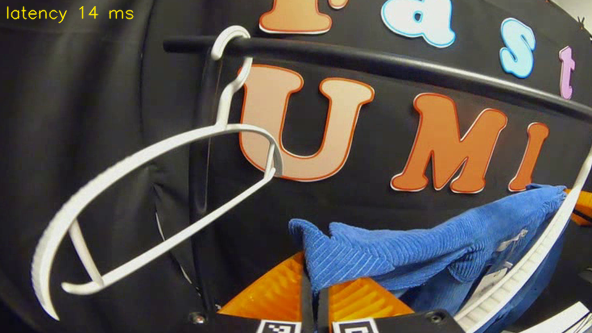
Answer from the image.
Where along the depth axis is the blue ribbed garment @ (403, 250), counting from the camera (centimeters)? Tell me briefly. Close to 12.9 centimeters.
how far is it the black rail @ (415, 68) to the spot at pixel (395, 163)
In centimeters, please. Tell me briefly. About 52.0 centimeters apart.
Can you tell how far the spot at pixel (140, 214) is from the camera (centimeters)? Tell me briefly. Depth: 60.3 centimeters.
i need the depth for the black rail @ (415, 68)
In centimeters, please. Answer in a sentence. It's 14.0 centimeters away.
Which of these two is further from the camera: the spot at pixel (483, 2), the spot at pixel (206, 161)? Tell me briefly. The spot at pixel (483, 2), I'd say.
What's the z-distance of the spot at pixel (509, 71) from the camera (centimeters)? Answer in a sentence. The camera is 52.8 centimeters from the spot at pixel (509, 71).
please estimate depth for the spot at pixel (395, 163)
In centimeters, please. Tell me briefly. Estimated at 62.4 centimeters.
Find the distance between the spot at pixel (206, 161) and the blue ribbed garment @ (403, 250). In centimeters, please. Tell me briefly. About 16.2 centimeters apart.
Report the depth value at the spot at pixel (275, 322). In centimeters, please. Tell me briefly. 7.6 centimeters.
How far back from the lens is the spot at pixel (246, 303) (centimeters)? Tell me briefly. 9.2 centimeters from the camera.
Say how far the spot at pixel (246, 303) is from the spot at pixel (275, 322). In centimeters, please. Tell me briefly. Around 2.1 centimeters, point to point.
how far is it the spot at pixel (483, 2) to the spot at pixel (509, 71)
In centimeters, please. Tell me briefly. Approximately 26.4 centimeters.
